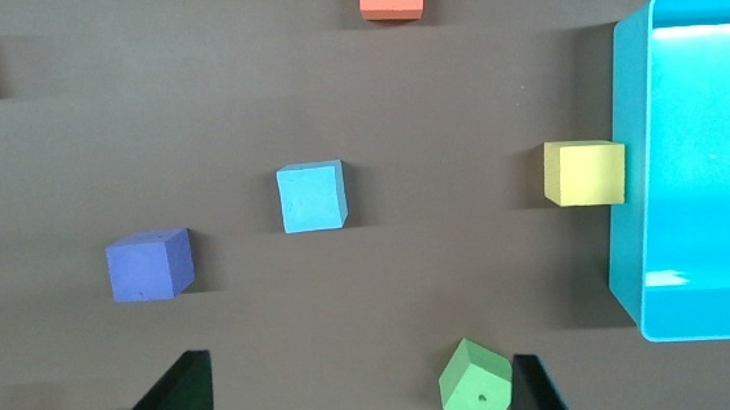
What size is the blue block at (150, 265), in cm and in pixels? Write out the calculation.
Actual size ≈ 7.0 cm
Edges: (145, 232), (156, 299)
Size in the image = √((156 - 145)² + (299 - 232)²) = 68 px
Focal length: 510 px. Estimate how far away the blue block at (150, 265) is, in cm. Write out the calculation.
Depth = focal length · actual size / size in the image = 510 · 7.0 / 68 = 52.5 cm
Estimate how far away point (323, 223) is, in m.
0.51
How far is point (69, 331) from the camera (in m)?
0.58
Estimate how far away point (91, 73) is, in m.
0.54
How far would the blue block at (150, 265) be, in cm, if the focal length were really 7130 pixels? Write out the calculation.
Depth = focal length · actual size / size in the image = 7130 · 7.0 / 68 = 734.0 cm
